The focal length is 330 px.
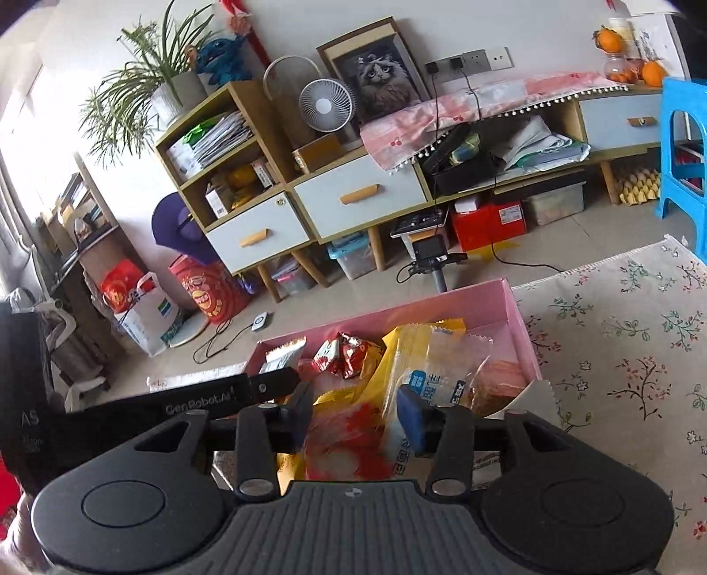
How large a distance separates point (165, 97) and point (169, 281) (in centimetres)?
100.8

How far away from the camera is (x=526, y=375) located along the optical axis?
0.196m

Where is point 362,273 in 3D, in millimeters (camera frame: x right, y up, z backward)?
(24, 140, -1149)

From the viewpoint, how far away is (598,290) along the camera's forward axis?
238 millimetres

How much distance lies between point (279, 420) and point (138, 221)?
1790 millimetres

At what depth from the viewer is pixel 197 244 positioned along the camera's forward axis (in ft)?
3.833

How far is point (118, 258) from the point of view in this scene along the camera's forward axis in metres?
1.492

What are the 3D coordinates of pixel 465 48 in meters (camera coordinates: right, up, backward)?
(0.370, 0.890, -0.795)

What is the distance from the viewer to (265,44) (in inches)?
33.89

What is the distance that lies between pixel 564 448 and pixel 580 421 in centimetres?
14.4

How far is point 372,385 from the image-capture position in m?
0.207

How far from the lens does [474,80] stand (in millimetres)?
852

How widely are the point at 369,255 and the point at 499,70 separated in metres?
0.829

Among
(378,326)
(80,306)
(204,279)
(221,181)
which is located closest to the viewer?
(378,326)

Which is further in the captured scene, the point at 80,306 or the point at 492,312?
the point at 80,306

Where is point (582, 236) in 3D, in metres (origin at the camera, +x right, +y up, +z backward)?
(0.662, 0.222, -0.775)

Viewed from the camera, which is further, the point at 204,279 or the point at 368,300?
the point at 204,279

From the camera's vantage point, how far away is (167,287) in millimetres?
1571

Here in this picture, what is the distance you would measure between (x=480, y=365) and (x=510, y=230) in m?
0.901

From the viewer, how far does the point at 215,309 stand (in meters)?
1.348

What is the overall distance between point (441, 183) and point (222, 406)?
891 millimetres

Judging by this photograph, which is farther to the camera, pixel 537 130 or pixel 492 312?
pixel 537 130

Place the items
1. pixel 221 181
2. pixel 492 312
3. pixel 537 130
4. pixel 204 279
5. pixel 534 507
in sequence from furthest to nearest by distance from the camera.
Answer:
1. pixel 204 279
2. pixel 221 181
3. pixel 537 130
4. pixel 492 312
5. pixel 534 507
